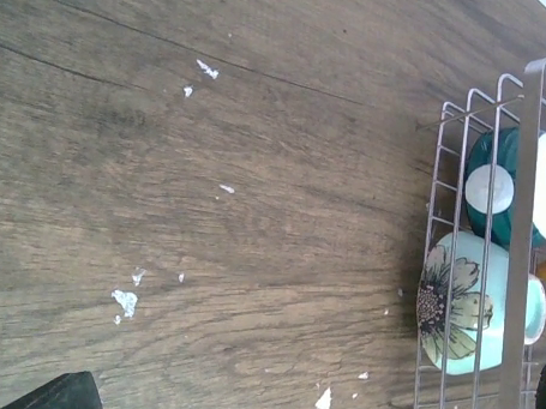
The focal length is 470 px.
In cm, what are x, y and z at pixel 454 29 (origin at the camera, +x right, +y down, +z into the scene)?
(17.7, -17.1, 45.1)

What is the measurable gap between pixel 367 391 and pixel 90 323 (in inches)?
8.62

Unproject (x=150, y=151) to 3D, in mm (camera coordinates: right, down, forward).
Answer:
(-65, -28, 261)

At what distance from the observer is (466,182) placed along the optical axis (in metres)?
0.402

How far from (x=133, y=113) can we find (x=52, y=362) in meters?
0.130

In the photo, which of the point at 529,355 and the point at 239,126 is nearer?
the point at 239,126

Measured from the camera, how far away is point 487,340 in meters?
0.337

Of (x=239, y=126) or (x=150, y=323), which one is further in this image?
(x=239, y=126)

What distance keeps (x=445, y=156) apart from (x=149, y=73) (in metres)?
0.285

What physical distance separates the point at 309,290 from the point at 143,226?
125mm

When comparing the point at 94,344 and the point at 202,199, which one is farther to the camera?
the point at 202,199

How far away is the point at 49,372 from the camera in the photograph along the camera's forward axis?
0.226m

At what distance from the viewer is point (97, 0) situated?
0.820 feet

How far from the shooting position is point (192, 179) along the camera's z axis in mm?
276

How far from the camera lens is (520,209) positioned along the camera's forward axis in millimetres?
303

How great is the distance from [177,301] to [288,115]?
142 mm

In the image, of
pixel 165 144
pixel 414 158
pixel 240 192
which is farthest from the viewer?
pixel 414 158

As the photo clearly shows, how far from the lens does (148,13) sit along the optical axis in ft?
0.870

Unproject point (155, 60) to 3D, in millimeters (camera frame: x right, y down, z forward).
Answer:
(-64, -78, 266)

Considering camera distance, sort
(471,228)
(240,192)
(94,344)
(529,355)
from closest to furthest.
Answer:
(94,344)
(240,192)
(471,228)
(529,355)

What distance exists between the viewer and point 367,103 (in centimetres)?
36.8

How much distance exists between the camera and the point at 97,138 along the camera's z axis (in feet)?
0.805

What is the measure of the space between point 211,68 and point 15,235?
0.461 ft
